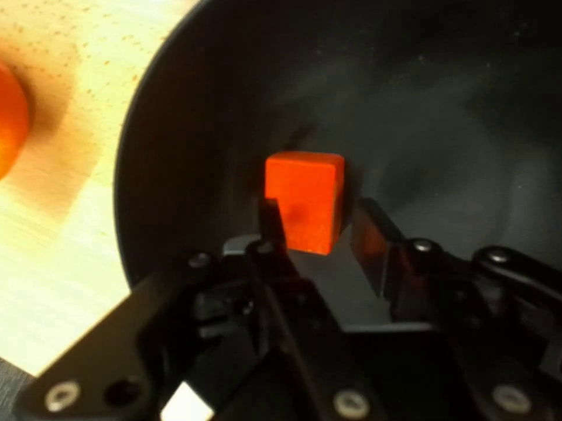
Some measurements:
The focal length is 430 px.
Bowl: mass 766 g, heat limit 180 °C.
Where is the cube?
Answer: The cube is in the black bowl, by the gripper's fingers.
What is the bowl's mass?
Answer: 766 g
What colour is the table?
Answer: Light wood, yellowish tan
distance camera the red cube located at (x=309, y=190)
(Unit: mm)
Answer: 168 mm
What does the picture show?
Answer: A black gripper reaches towards an orange-red cube in a black bowl on a light wooden surface, with a round orange object partly in view at the left.
